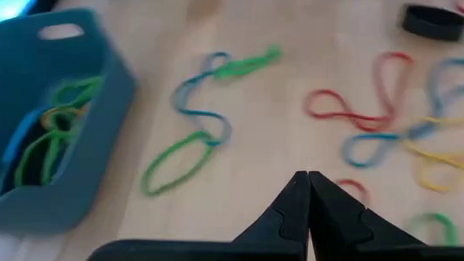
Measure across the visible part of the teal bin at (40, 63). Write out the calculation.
Physical size ≈ 20.3 cm
Edges: (65, 10), (65, 229)
Size in pixels = 229 − 10 = 219 px
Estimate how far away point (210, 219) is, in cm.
21.9
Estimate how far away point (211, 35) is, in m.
0.339
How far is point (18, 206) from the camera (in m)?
0.190
